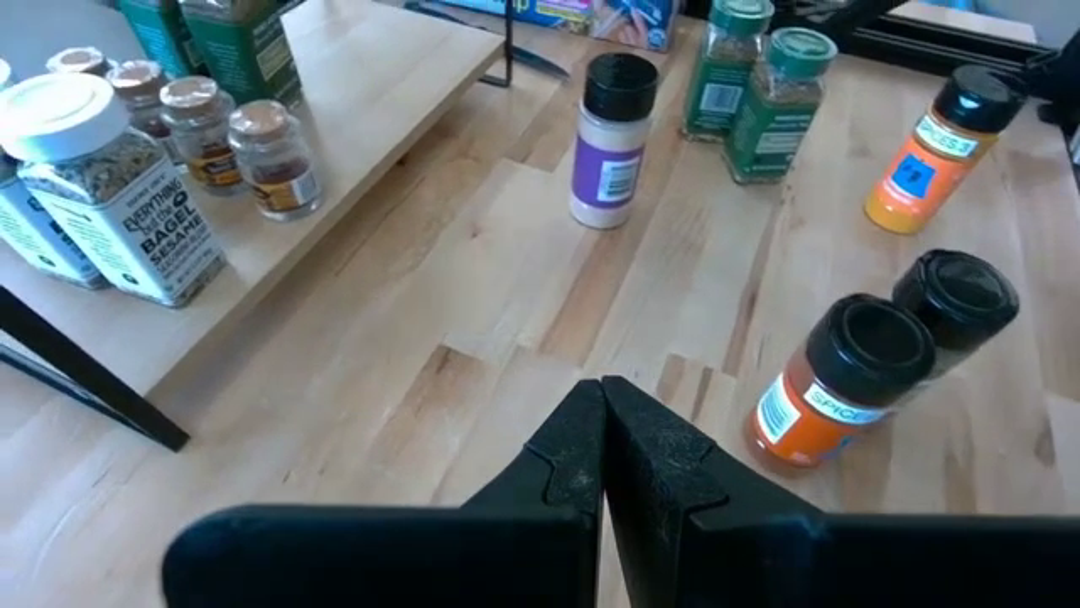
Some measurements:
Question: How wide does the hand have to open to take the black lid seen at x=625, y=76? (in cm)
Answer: 4.2 centimetres

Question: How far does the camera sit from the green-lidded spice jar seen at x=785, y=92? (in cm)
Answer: 38.0 centimetres

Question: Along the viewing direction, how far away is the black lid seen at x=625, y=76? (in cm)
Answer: 32.7 centimetres

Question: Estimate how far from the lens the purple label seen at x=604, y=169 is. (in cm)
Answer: 36.3 centimetres

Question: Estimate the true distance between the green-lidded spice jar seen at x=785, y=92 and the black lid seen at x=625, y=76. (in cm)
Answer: 13.2 centimetres

